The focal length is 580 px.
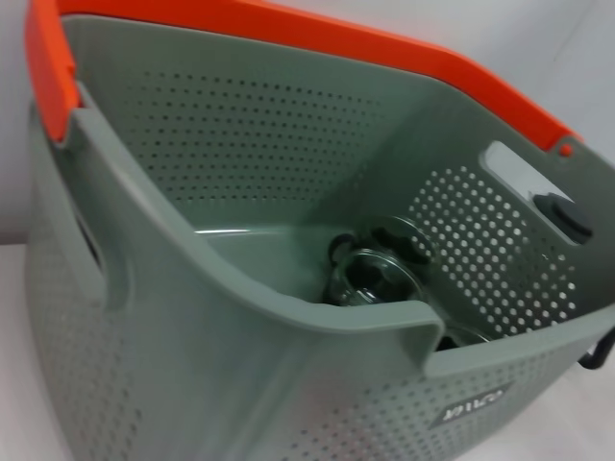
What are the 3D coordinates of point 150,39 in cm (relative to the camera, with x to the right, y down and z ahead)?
(-8.9, -11.5, 34.9)

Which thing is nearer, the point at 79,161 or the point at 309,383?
the point at 309,383

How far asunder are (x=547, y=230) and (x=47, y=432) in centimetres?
37.2

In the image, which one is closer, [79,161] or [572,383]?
[79,161]

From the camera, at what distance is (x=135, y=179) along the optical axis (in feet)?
0.628

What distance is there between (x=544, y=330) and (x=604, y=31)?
456 millimetres

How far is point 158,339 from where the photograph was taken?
208 millimetres

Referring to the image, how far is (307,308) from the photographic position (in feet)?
0.563

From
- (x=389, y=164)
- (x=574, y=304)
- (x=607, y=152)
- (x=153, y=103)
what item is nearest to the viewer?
(x=153, y=103)

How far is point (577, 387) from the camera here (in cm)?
53.8

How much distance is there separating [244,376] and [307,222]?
358 millimetres

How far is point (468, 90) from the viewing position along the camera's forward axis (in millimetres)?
492

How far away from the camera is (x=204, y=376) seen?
0.652 feet

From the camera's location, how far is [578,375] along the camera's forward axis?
55.5 cm

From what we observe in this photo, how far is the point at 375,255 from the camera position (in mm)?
472

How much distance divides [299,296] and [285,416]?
26.2 centimetres

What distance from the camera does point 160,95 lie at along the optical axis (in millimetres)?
378

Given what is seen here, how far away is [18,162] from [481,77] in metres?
0.361

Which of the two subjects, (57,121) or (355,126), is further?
(355,126)

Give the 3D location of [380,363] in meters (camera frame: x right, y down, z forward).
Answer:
(0.028, 0.046, 0.207)

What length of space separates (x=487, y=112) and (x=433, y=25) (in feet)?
0.274

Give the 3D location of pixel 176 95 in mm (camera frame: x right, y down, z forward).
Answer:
(-81, -91, 385)

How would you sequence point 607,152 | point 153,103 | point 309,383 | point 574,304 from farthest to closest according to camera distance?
1. point 607,152
2. point 574,304
3. point 153,103
4. point 309,383
